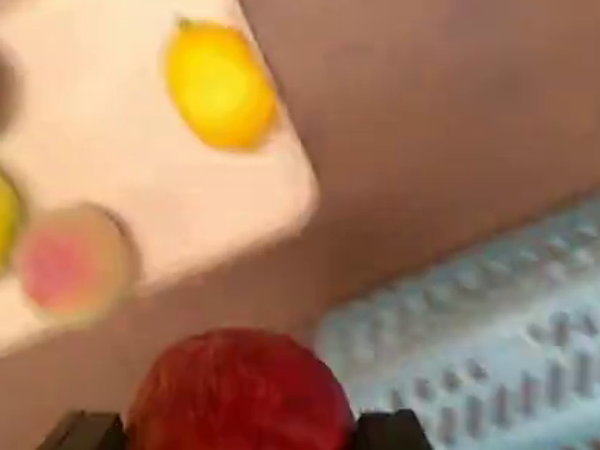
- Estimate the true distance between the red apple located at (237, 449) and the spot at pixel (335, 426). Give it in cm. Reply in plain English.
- Measured in 3D, the distance from the red apple located at (237, 449) to the spot at pixel (335, 426) is 2.3 cm.
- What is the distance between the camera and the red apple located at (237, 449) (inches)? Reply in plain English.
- The range from the camera to the red apple located at (237, 449) is 4.8 in.
